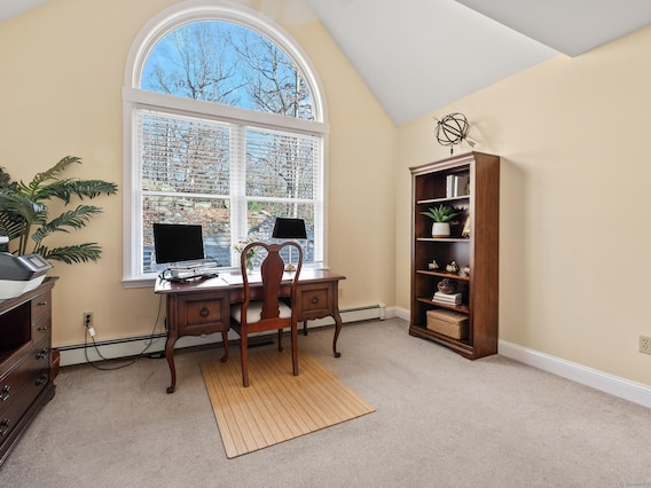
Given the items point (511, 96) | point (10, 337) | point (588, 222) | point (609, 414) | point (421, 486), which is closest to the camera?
point (421, 486)

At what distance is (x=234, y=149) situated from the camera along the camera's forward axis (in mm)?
3118

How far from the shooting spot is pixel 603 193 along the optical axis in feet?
7.62

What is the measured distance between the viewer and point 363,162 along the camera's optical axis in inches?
152

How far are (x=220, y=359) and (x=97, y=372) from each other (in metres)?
0.92

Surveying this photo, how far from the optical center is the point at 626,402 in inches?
84.4

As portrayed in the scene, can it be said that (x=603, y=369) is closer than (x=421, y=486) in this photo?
No

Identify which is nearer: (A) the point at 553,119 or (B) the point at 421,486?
(B) the point at 421,486

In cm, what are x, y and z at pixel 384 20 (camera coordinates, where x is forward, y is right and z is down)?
(313, 58, -222)

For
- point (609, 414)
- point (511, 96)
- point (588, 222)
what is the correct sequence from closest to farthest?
point (609, 414)
point (588, 222)
point (511, 96)

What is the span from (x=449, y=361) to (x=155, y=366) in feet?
8.18

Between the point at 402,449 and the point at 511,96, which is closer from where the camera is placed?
the point at 402,449

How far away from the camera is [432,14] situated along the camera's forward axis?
9.30 ft

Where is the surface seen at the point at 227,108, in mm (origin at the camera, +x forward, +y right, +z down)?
(3017, -960, -1322)

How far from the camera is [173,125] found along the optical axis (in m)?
2.86

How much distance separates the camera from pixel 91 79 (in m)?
2.52

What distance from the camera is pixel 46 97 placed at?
7.83ft

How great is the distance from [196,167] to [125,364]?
6.04 ft

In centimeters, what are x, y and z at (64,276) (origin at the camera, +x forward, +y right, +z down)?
(247, -213, 27)

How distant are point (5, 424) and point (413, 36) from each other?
4.09m

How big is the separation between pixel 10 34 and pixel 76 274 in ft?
6.18

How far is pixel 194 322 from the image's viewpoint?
220 cm

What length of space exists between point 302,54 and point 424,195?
2.07 metres
